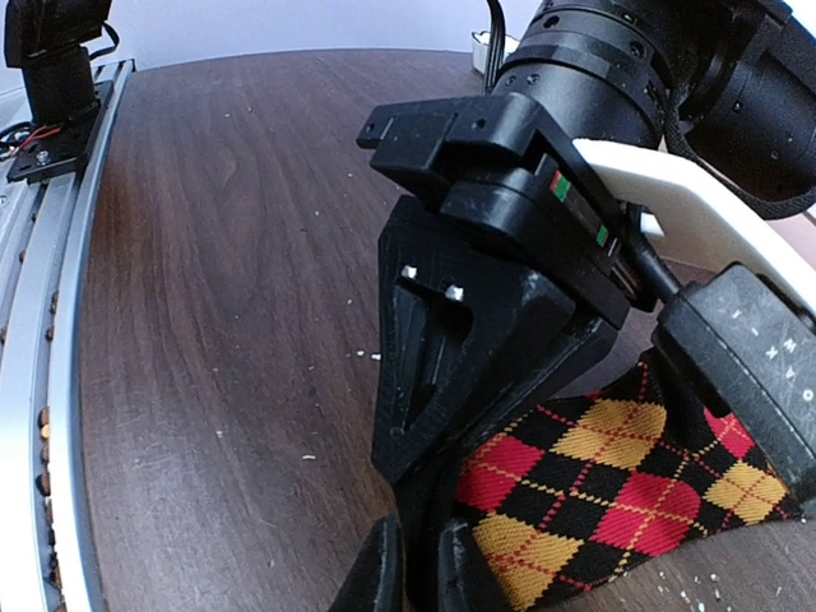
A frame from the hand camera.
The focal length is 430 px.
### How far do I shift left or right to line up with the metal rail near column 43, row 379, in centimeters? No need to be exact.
16 centimeters to the left

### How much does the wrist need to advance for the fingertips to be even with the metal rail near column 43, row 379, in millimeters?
46 millimeters

